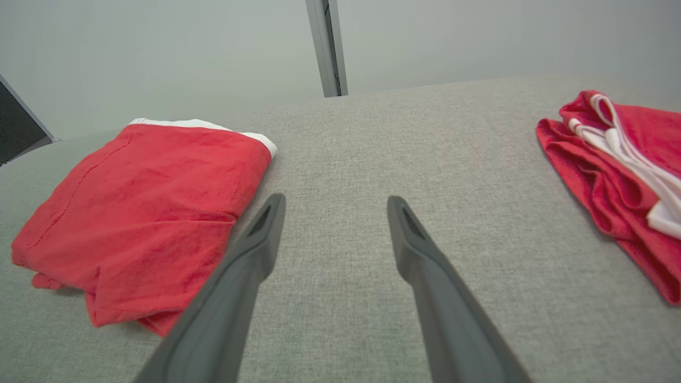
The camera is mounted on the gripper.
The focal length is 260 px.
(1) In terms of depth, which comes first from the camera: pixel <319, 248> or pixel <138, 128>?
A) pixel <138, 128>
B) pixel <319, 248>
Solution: B)
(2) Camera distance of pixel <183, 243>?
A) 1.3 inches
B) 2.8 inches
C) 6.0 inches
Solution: C)
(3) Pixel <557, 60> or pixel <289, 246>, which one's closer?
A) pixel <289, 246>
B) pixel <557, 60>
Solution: A)
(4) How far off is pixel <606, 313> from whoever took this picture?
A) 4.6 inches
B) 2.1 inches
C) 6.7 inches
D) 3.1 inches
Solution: A)
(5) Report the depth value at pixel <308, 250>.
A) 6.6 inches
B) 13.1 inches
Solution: A)
